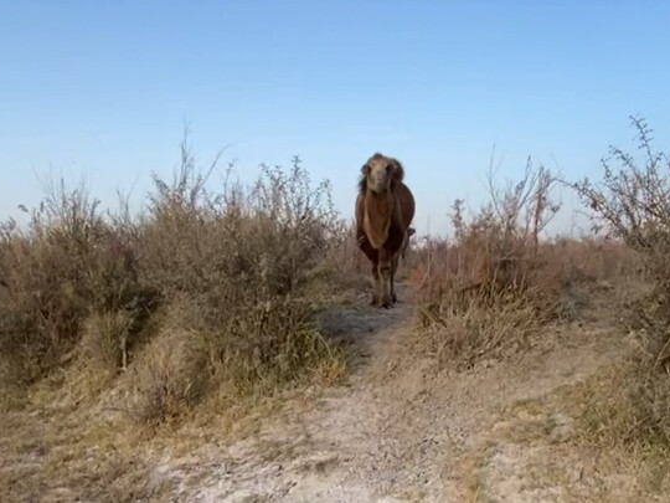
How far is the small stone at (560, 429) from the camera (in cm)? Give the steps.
Opposite edges: (561, 413), (561, 442)
Real size ≈ 20.3 cm
Apparent size = 442 − 413 = 29 px
Focal length ≈ 670 px
Depth = focal length × real size ÷ apparent size = 670 × 20.3 ÷ 29 = 469.0 cm
